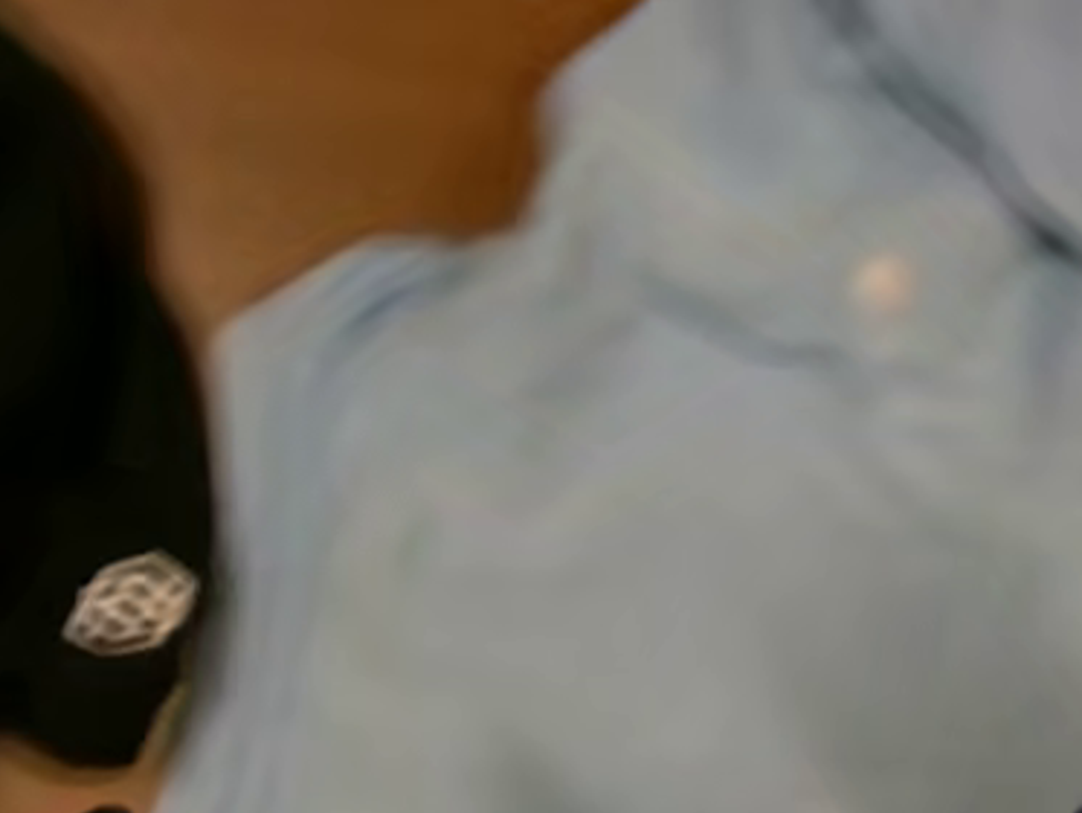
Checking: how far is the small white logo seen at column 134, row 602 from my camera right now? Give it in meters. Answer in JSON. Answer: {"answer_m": 0.18}
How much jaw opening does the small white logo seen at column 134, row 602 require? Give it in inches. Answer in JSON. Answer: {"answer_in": 1}
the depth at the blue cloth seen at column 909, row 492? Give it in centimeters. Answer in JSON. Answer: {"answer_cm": 22}
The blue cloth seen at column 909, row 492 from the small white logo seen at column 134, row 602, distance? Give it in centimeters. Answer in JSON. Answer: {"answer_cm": 17}
